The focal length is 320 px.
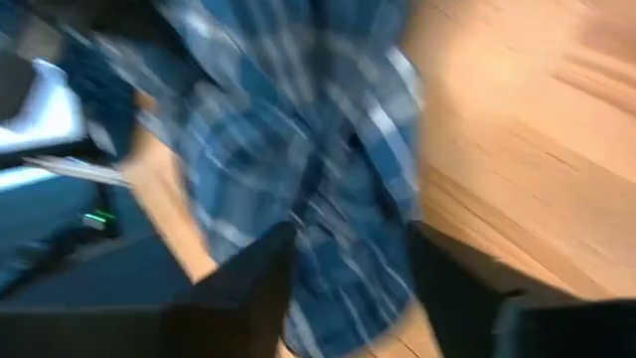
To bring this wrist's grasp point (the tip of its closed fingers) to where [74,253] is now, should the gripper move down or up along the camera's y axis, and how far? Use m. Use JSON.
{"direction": "down", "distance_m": 0.148}

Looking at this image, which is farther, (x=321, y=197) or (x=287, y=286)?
(x=321, y=197)

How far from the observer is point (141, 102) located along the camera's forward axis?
15.50 inches

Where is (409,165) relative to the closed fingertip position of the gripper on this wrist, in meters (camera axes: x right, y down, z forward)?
(0.029, -0.025, 0.035)

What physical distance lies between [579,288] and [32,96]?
0.256 metres

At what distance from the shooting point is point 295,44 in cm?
14.9

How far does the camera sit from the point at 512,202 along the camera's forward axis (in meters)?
0.129

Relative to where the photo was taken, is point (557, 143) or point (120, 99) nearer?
point (557, 143)

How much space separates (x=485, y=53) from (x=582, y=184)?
0.190ft

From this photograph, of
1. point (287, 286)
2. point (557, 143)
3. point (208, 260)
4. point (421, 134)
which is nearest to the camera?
point (287, 286)

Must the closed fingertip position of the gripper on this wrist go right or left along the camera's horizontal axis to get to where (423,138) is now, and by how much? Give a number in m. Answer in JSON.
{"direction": "right", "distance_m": 0.036}

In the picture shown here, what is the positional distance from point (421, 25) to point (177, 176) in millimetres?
334

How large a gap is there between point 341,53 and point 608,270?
0.133 m

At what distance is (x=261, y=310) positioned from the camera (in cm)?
6.8

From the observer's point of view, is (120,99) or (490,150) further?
(120,99)

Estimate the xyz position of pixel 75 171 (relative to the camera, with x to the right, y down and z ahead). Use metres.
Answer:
(-0.442, -0.016, 0.575)

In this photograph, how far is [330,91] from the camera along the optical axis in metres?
0.151

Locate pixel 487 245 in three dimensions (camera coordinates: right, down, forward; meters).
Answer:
(0.073, 0.028, 0.142)

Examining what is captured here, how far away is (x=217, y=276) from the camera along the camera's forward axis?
6.8 centimetres

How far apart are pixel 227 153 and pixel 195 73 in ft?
0.189

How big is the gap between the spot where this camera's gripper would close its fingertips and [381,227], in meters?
0.057

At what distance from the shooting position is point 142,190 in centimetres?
51.7

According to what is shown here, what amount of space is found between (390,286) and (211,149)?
0.125m

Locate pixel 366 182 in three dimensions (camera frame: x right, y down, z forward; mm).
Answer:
(22, 1, 158)

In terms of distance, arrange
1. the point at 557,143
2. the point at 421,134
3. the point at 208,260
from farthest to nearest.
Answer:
the point at 208,260 > the point at 421,134 > the point at 557,143

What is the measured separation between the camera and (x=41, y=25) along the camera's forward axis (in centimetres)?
16.6

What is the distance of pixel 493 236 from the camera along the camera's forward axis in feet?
0.455
